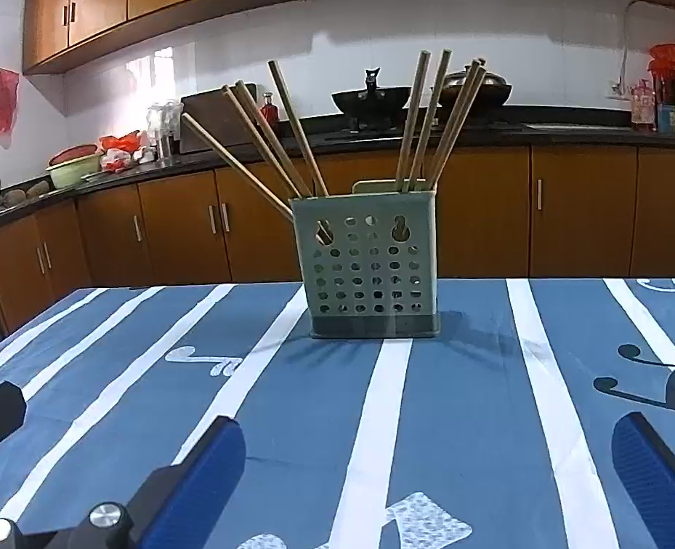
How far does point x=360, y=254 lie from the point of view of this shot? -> about 41.0 centimeters
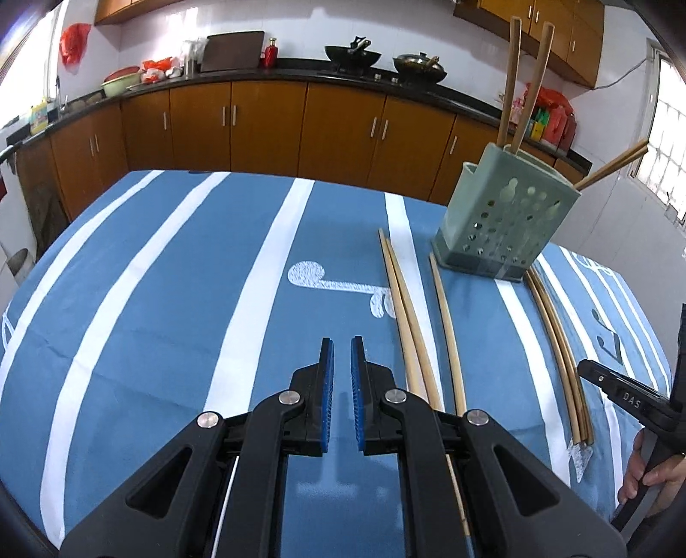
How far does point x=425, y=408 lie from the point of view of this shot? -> about 6.8 centimeters
